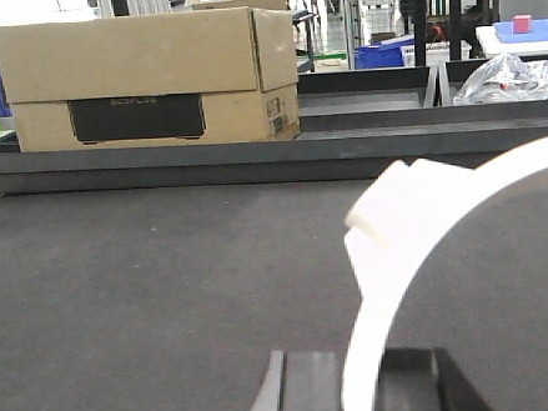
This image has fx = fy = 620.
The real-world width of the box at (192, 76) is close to 21 centimeters.
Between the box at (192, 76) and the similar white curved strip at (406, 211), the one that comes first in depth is the similar white curved strip.
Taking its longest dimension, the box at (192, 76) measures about 49 centimeters.
